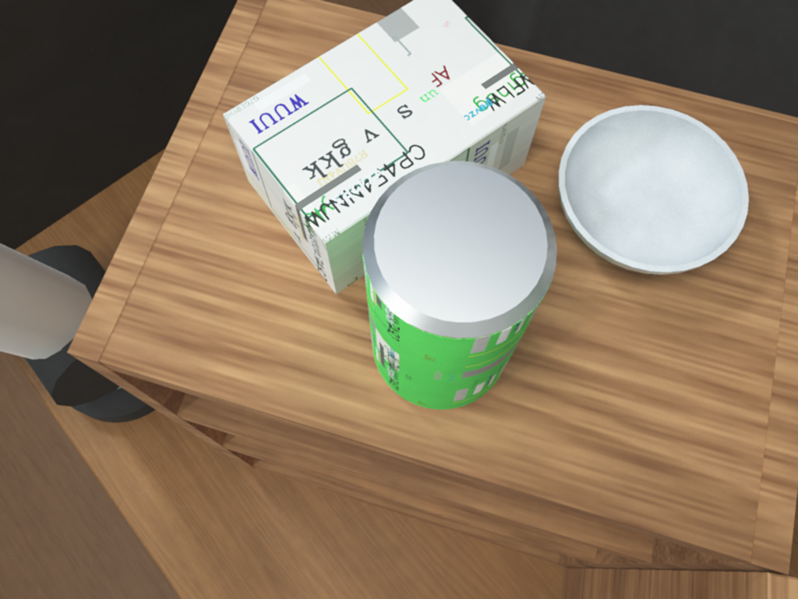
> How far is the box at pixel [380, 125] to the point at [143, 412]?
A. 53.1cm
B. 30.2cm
A.
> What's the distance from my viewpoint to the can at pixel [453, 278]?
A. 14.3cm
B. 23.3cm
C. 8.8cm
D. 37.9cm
B.
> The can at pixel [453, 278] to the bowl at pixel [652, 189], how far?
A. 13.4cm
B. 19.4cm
B.
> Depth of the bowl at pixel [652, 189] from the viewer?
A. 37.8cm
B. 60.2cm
A.
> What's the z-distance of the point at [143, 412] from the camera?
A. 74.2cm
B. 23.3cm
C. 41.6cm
A.
